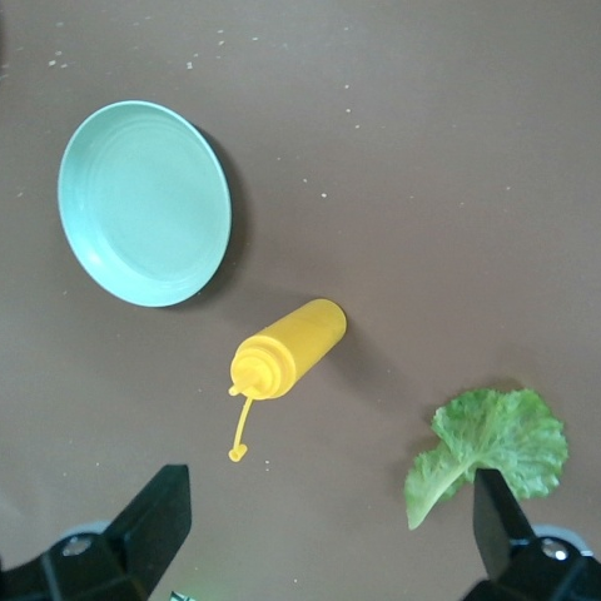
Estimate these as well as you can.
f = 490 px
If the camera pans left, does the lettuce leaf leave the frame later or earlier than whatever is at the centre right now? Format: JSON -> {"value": "earlier"}
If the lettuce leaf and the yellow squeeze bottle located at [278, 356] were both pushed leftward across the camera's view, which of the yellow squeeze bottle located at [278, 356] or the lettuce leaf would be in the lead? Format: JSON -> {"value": "the yellow squeeze bottle"}
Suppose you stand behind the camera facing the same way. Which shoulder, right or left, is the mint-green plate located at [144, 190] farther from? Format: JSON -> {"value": "right"}
